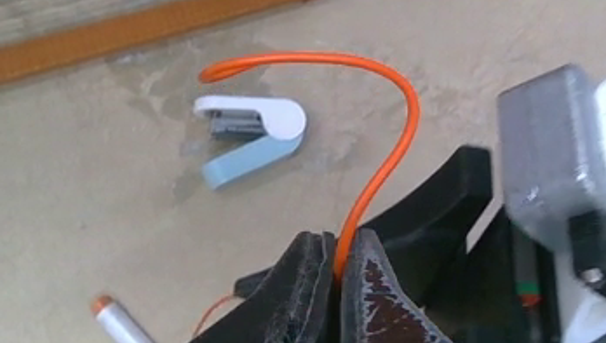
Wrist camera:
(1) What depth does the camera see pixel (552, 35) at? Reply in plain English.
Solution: From the lens, pixel (552, 35) is about 20.8 inches away.
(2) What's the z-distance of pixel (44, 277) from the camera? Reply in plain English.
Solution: The photo places pixel (44, 277) at a depth of 17.2 inches.
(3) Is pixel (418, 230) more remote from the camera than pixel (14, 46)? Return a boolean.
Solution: False
